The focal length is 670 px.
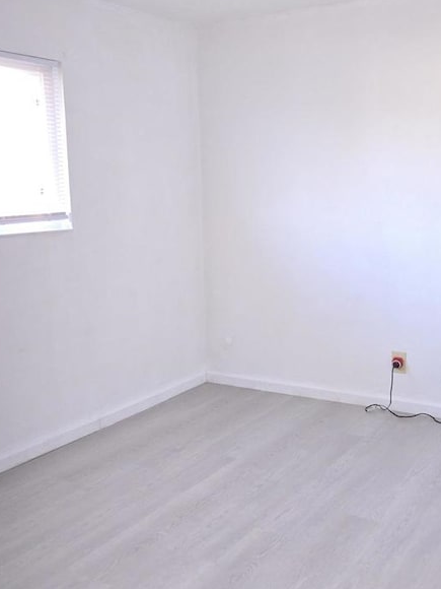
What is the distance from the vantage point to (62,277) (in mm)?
3557

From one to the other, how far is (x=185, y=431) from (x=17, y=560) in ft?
4.65

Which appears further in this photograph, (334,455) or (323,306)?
(323,306)

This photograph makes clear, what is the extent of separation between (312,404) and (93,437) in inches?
54.2

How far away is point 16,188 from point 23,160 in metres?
0.15

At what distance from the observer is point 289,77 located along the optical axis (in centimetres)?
416

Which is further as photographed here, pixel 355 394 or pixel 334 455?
pixel 355 394

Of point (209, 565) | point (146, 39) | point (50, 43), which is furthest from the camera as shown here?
point (146, 39)

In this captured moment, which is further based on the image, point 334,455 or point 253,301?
point 253,301

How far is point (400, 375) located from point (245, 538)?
5.81 ft

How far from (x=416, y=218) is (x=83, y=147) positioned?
1.93 meters

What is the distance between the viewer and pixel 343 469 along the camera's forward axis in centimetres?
324

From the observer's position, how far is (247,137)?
14.3 feet

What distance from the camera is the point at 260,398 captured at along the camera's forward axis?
4.37 meters

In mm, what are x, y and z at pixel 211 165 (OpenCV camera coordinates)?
(-62, -889, 4564)

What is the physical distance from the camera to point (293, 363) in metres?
4.42

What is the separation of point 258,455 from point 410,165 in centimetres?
185

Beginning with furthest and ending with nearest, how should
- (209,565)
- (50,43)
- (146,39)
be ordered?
(146,39)
(50,43)
(209,565)

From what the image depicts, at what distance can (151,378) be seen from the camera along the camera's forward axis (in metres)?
4.28

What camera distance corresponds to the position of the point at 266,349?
451 centimetres

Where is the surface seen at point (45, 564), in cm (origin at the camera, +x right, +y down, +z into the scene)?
(-66, 101, 251)

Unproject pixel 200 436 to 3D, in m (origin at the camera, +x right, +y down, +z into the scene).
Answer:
(-0.11, 0.79, 3.74)

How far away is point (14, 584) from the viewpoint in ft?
7.83
